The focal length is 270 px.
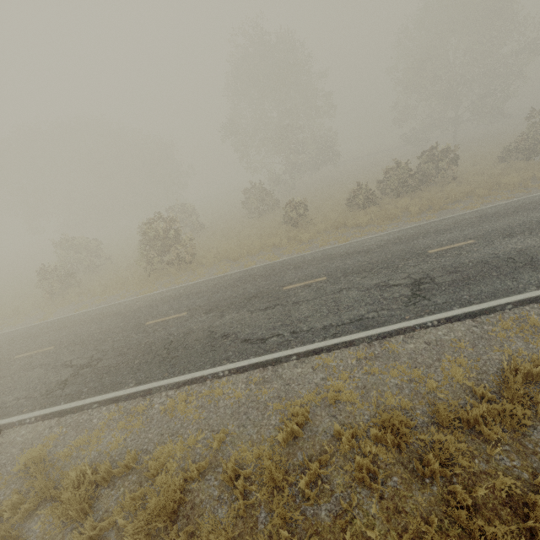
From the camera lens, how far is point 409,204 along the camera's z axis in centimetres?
1683

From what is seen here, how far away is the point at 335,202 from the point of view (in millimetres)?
23734

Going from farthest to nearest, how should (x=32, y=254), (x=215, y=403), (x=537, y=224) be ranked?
(x=32, y=254) → (x=537, y=224) → (x=215, y=403)

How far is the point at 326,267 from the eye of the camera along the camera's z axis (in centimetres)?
1170

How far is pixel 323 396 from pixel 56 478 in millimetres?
6111

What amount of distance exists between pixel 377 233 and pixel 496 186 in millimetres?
8611

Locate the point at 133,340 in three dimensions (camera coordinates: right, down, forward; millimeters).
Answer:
(-5126, 2650, 10156)

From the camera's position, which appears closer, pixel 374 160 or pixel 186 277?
pixel 186 277

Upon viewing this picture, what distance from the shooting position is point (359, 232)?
15398 millimetres

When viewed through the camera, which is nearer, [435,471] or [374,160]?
[435,471]

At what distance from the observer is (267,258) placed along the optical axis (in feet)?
49.3

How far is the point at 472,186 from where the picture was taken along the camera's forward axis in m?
17.9

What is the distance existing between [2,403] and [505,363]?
550 inches

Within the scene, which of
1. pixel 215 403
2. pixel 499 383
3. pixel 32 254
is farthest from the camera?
pixel 32 254

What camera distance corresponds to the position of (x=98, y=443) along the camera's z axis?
6.57 meters

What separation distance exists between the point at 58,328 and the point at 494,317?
17.3 metres

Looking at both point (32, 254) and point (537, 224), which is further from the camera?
point (32, 254)

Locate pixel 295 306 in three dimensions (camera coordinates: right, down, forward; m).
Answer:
(0.90, 1.28, 9.43)

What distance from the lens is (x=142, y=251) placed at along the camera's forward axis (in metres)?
16.8

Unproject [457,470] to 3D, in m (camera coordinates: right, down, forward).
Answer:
(2.87, 3.07, 4.13)
